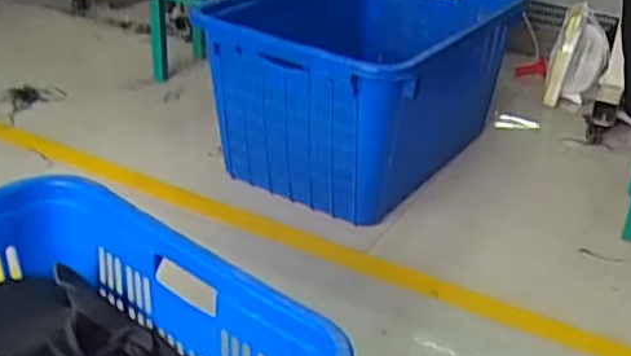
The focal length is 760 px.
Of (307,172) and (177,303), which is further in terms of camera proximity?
(307,172)

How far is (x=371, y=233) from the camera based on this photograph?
156.2 centimetres

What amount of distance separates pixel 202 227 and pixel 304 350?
89.0cm

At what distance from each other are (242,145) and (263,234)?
24.5cm

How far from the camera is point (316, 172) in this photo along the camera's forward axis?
159.8 centimetres

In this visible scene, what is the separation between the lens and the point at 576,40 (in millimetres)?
2171

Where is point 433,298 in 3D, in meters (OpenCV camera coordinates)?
(0.217, 0.221, 1.373)

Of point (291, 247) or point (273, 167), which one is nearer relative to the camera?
point (291, 247)

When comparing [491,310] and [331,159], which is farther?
[331,159]

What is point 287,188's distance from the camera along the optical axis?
168.1 centimetres

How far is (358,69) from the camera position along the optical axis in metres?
1.40

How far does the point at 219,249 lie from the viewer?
1.56 m

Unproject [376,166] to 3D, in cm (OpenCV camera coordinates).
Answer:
(13.3, -2.5, 162.4)

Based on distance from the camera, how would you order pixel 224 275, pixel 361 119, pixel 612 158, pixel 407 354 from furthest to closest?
pixel 612 158, pixel 361 119, pixel 407 354, pixel 224 275

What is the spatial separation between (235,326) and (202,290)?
5.8cm

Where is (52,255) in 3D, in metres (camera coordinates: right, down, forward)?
(-0.325, 0.097, 0.974)

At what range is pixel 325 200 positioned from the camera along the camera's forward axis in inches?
64.81

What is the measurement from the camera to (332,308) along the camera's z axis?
135.1 centimetres

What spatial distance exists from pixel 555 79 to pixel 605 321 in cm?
104.1

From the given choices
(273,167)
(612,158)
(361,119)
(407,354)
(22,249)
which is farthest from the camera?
(612,158)

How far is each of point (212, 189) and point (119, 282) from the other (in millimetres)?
972

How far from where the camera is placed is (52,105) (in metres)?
2.12

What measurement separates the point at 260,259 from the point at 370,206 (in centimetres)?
32.9
